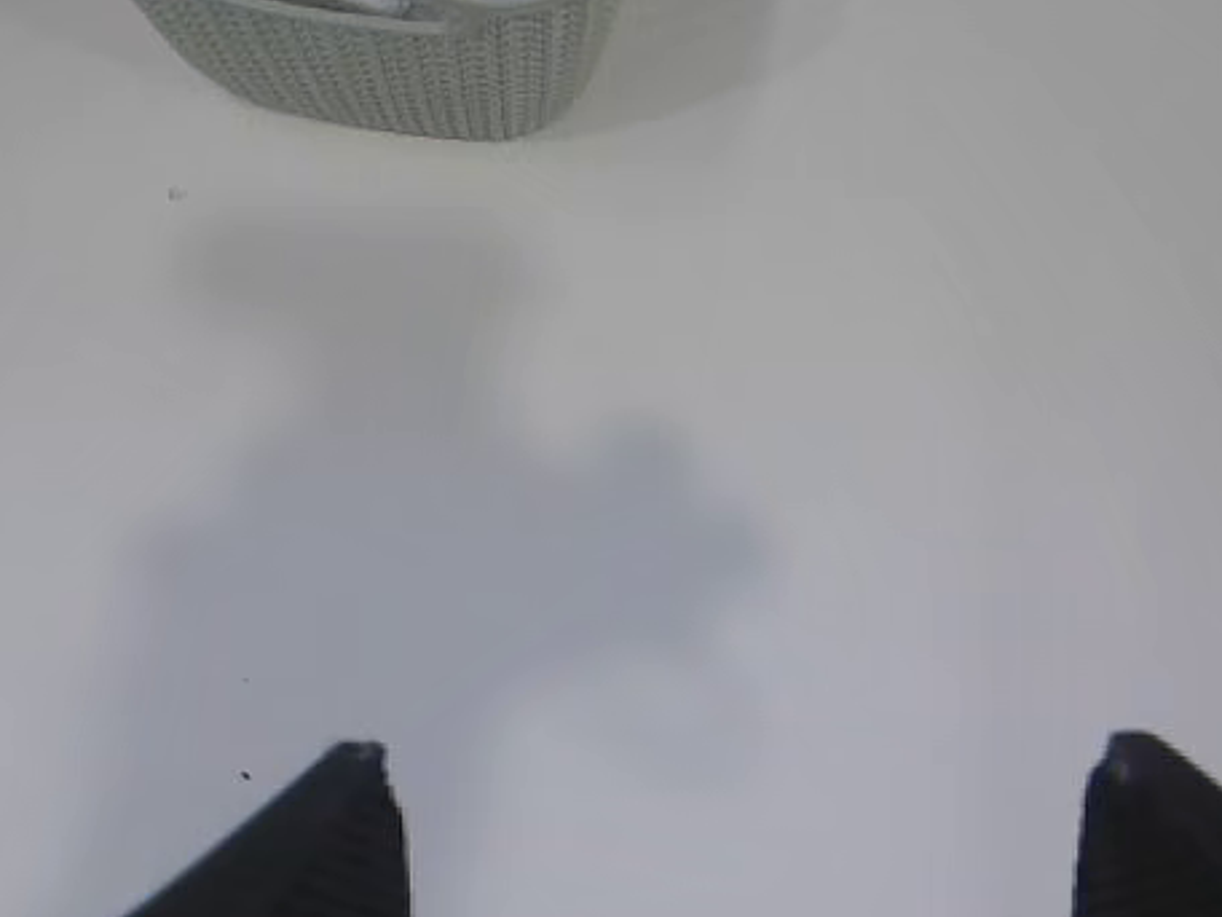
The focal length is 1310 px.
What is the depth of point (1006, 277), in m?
0.435
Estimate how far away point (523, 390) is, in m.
0.405
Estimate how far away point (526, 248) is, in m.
0.419
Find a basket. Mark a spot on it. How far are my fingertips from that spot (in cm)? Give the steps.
Where the fingertips would meet: at (737, 776), depth ≈ 12.1 cm
Basket: at (371, 41), depth ≈ 35.7 cm
Forward = object depth - fingertip depth = 35.7 - 12.1 = 23.6 cm
Right of the fingertips ≈ -10.1 cm
Down from the fingertips ≈ -14.9 cm
Distance = sqrt(forward^2 + right^2 + down^2) = sqrt(23.6^2 + (-10.1)^2 + (-14.9)^2) = 29.7 cm
